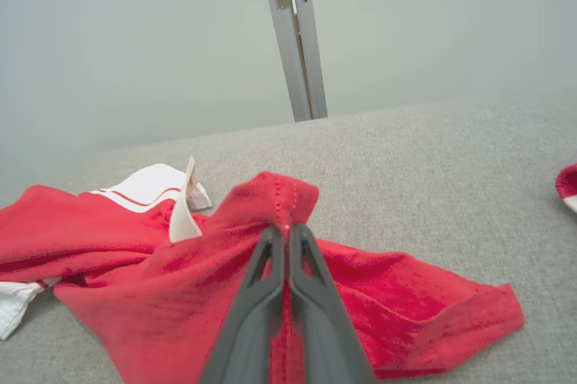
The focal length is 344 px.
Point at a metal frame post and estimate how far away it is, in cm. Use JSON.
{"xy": [289, 38], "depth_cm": 66.3}
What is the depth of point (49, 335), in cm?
24.5
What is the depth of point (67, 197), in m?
0.33
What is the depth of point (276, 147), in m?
0.39
